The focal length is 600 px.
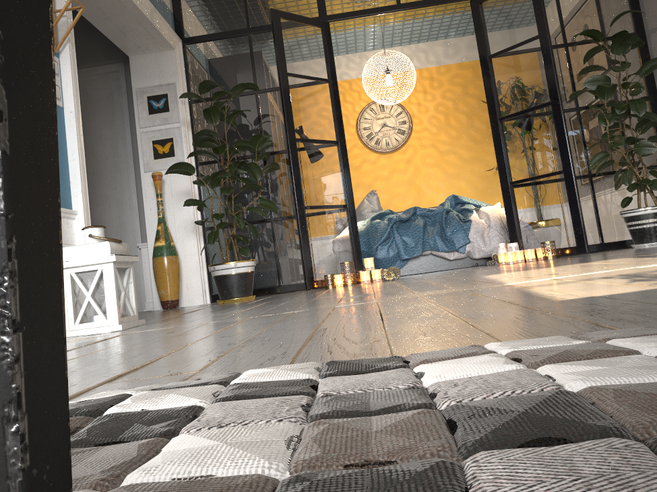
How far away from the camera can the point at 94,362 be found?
1.38 metres

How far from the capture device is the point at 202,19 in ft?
17.2

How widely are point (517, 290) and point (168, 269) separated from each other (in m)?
3.43

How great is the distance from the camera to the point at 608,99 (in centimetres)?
433

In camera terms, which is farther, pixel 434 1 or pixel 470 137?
pixel 470 137

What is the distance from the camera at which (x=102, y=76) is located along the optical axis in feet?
18.1

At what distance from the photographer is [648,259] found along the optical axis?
8.75 ft

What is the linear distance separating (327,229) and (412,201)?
10.1 feet

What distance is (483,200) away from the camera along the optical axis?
25.2 ft

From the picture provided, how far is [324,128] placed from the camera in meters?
4.99

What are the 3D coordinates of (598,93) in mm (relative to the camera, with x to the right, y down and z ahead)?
(1977, -1119, 4318)

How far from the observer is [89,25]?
5.42 metres

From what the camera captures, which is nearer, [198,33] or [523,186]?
[523,186]

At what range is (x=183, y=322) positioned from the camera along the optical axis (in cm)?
255

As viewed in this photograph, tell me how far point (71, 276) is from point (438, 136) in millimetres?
5949

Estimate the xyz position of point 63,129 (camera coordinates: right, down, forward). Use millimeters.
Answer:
(-1335, -587, 2959)

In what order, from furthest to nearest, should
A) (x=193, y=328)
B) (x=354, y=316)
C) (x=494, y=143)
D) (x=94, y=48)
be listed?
(x=94, y=48)
(x=494, y=143)
(x=193, y=328)
(x=354, y=316)

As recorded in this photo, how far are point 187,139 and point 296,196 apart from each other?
1.19m

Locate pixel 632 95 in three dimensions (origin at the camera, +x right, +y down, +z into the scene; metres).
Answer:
(2.21, -1.10, 4.29)

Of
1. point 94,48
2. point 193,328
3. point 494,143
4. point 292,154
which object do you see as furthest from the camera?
point 94,48

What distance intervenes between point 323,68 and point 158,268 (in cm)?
218

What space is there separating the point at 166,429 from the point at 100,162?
17.9 feet

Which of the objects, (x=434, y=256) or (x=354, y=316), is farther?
(x=434, y=256)
